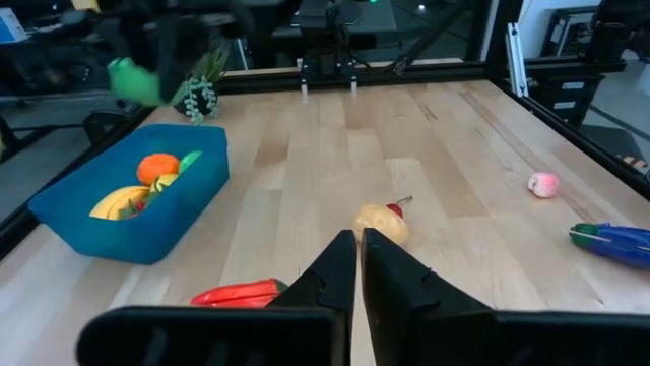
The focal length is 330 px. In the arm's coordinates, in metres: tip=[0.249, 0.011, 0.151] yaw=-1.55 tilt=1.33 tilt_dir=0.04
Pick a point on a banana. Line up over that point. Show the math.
Banana: at (114, 202)
Where the gripper would land: below the picture
Error right in the picture: about -0.254 m
Error up in the picture: about 0.207 m
Picture right, in the arm's axes = (cos(yaw), sin(yaw)) = (cos(-1.55), sin(-1.55)) = (0.021, -1.000)
Picture up, in the arm's axes = (-sin(yaw), cos(yaw)) = (1.000, 0.021)
Move = error right * picture right + error up * picture up = -0.254 * (0.021, -1.000) + 0.207 * (1.000, 0.021) = (0.202, 0.258) m
Goal = tip + move = (0.249, 0.011) + (0.202, 0.258) = (0.451, 0.269) m
Length of the move = sqrt(0.202^2 + 0.258^2) = 0.328 m
Already lined up (within 0.02 m)? 0.328 >= 0.02, so no
